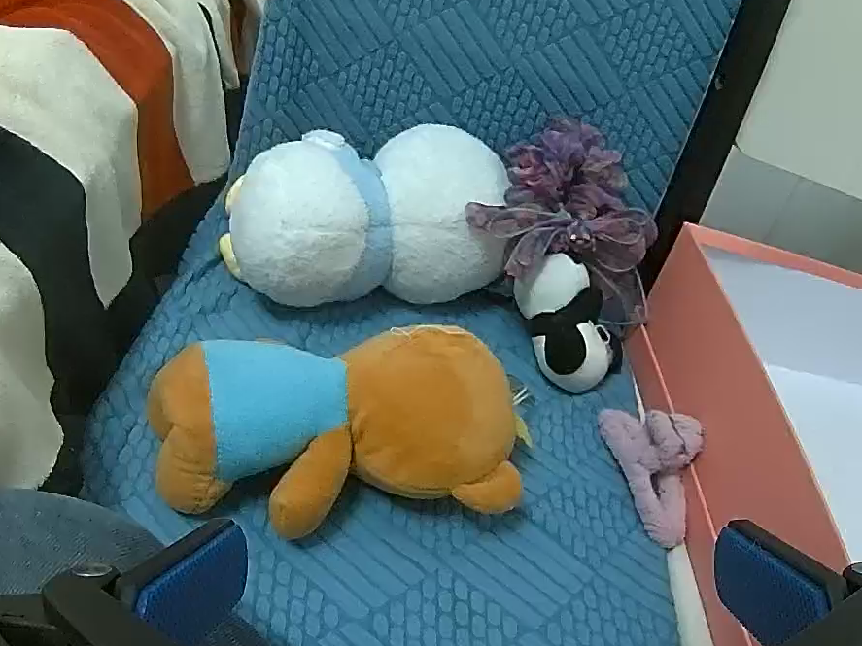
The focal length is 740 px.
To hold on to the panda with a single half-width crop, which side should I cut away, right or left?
Left
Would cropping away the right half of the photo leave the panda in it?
No
